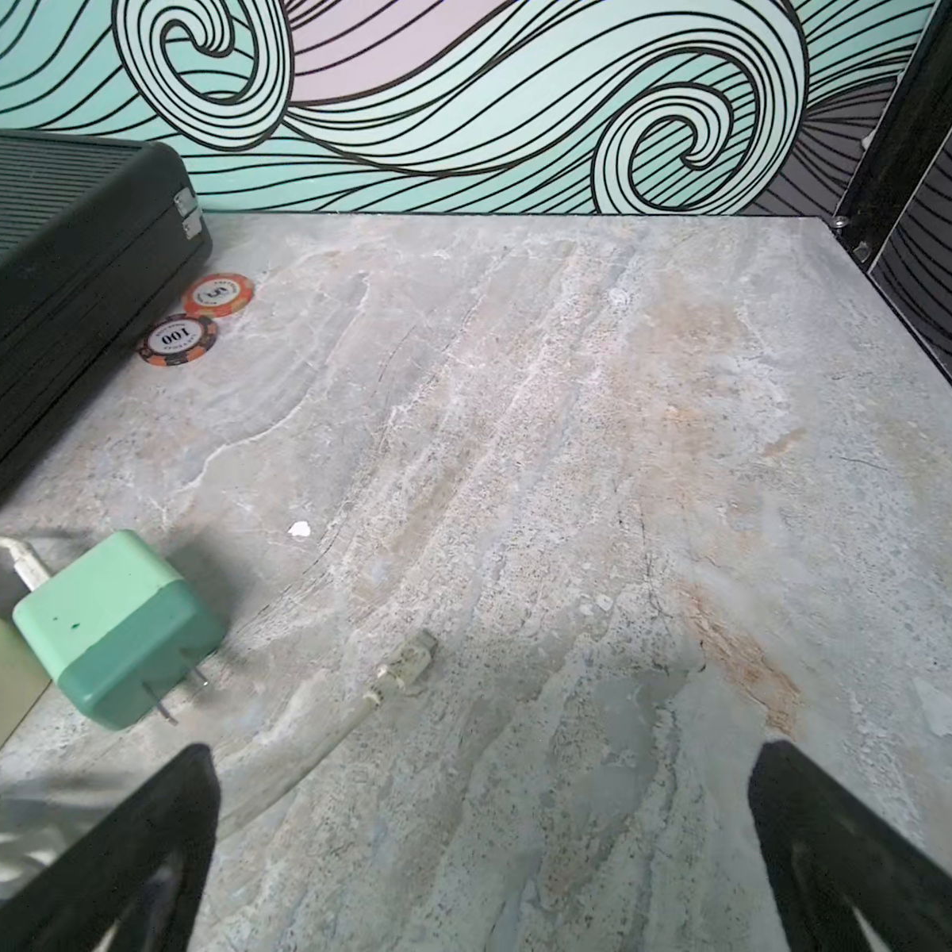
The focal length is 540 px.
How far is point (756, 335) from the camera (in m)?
0.318
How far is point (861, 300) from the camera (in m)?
0.346
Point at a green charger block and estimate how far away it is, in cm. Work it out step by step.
Position in the image: (114, 623)
Edge pixels: (64, 569), (170, 688)
Size in pixels = √((170 - 64)² + (688 - 569)²) = 159 px
Actual size ≈ 5.1 cm
Distance = focal length · actual size / size in pixels = 540 · 5.1 / 159 = 17.3 cm
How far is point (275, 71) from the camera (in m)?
0.367
